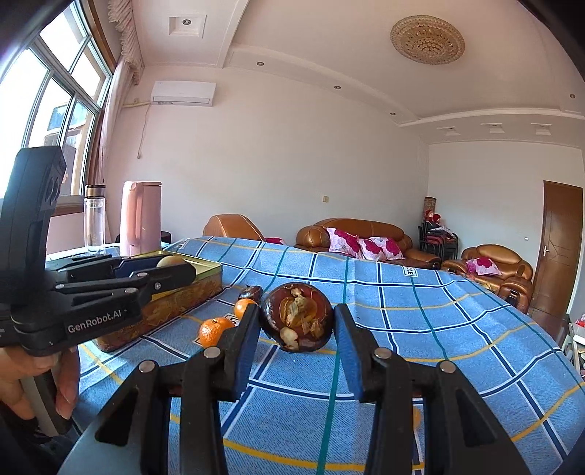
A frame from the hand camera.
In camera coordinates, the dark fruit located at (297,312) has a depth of 10.7 cm.
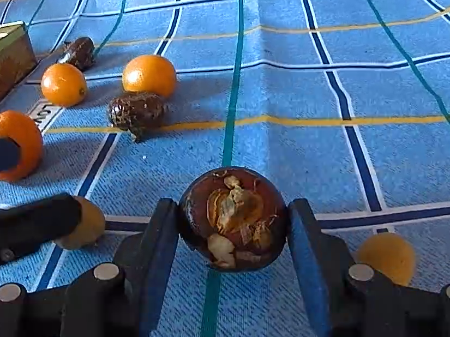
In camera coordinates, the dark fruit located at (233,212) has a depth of 10.7 cm.
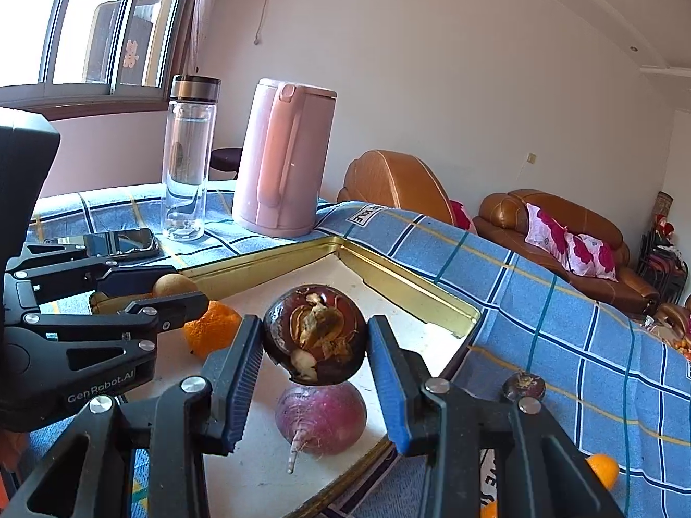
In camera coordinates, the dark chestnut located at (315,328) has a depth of 10.7 cm.
